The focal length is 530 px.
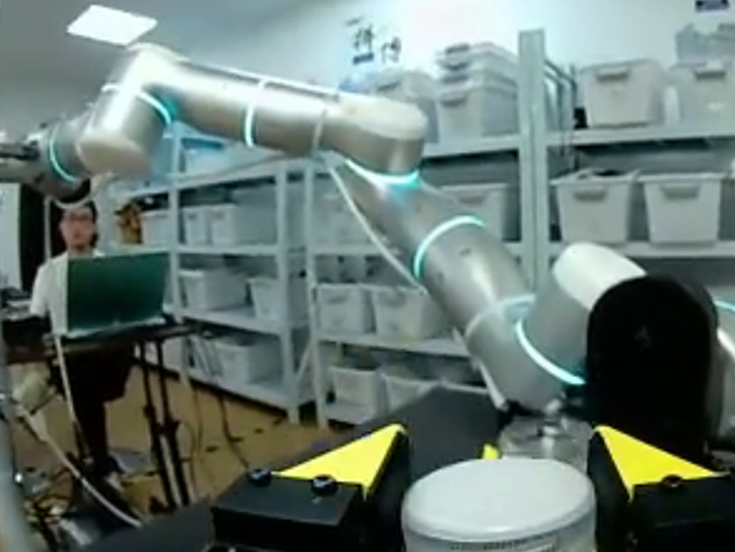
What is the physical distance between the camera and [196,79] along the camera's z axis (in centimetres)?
68.4

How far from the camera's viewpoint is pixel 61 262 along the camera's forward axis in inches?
51.81

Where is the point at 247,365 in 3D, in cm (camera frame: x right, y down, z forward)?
(-71.2, 50.7, 299.3)

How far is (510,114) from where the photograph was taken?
2.067 metres

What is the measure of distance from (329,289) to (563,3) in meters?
1.778

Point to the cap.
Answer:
[497,525]

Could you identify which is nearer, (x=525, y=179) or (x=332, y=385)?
(x=525, y=179)

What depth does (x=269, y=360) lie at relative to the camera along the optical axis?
3.095m

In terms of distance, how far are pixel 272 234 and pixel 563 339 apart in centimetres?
274.5

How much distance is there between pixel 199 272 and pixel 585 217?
232.0 centimetres

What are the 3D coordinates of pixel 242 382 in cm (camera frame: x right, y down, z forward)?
(-75.8, 61.7, 302.9)

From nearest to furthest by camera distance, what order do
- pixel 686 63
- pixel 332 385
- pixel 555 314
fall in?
pixel 555 314, pixel 686 63, pixel 332 385

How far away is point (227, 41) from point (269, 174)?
185.2cm

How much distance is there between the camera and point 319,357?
8.532ft

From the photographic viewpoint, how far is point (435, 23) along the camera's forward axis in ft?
8.746

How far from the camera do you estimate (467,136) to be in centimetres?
198.1

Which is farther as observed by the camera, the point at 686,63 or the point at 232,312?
the point at 232,312

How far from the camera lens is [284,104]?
674 mm
